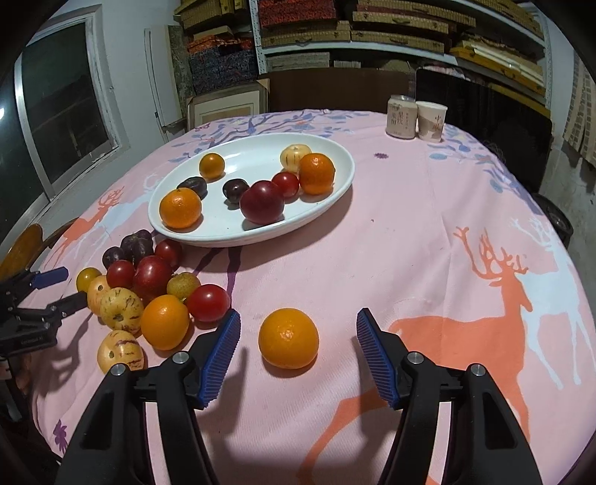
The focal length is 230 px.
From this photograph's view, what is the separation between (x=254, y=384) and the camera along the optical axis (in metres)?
0.124

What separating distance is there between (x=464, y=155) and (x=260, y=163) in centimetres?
38.8

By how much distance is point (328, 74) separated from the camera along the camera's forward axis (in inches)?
39.60

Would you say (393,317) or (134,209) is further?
(134,209)

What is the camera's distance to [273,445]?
0.312ft

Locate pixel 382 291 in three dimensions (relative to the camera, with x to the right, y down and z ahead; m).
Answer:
(0.061, 0.027, 0.161)

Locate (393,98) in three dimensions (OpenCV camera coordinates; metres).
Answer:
(0.192, -0.321, 0.363)

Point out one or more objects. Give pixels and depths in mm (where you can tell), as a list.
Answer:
- tablecloth (428, 231): 198 mm
- plate (335, 179)
- lone orange (288, 337): 118 mm

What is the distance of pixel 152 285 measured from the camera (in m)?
0.156

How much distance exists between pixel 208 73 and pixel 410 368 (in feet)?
6.208

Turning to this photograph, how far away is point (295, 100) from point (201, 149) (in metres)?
0.998

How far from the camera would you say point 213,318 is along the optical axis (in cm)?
14.7

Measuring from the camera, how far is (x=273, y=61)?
1049 mm

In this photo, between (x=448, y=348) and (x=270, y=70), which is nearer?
(x=448, y=348)

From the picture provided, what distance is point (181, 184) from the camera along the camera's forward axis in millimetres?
261

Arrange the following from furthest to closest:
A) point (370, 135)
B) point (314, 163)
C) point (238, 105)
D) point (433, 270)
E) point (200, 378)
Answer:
point (238, 105) → point (370, 135) → point (314, 163) → point (433, 270) → point (200, 378)

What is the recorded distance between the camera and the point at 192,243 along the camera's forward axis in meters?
0.179

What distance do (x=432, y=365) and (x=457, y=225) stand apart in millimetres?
186
